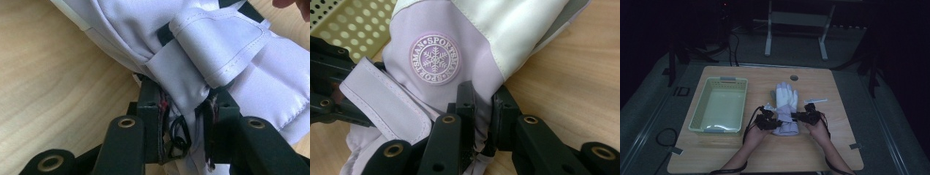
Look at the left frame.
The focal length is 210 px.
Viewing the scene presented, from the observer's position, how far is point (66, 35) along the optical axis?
0.508 feet

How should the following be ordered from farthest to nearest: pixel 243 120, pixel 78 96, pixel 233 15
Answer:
pixel 78 96
pixel 233 15
pixel 243 120

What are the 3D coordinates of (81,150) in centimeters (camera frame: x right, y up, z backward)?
(-4.5, -3.8, -12.6)

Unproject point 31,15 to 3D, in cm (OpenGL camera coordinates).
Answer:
(-9.2, 5.4, -15.3)

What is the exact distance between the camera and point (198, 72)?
0.08 metres

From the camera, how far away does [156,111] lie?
7.7 cm

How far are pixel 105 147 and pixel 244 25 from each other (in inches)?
3.01

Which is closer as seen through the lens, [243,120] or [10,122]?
[243,120]

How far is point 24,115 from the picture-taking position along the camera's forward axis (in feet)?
0.41

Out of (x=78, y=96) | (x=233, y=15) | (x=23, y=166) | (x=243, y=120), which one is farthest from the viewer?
(x=78, y=96)

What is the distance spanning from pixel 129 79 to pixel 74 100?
41mm

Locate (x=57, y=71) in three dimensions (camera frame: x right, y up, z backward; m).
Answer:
(-0.067, 0.011, -0.142)

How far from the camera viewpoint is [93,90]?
0.471 ft

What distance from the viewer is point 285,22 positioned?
241 mm

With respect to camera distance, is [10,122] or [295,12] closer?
[10,122]

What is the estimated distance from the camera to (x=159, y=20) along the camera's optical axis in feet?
0.29

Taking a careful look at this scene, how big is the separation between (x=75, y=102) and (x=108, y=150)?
87 mm

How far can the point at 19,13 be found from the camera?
151mm

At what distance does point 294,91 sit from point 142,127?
0.08 meters

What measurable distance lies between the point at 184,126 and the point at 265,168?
1.54 inches

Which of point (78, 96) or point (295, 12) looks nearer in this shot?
point (78, 96)

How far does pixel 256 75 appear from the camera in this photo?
9.6cm

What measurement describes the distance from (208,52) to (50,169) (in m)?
0.06
